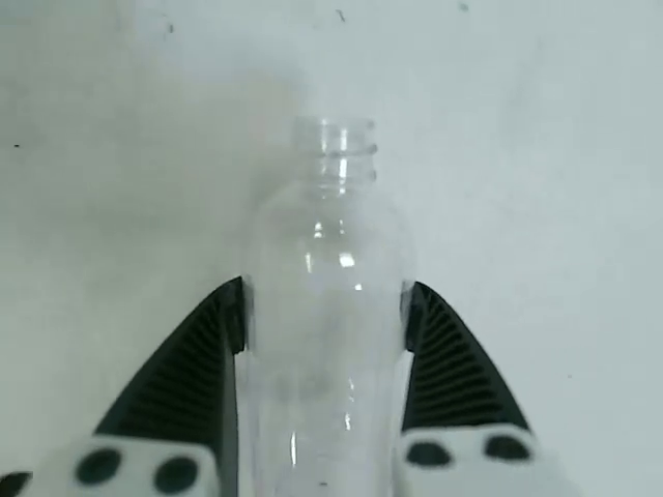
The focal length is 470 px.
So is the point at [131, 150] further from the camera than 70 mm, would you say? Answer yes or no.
yes

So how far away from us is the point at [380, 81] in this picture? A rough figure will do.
132 mm

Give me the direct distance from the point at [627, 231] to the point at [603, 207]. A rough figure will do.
14 mm

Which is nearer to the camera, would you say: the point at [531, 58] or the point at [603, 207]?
the point at [531, 58]

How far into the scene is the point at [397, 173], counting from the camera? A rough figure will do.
143 mm

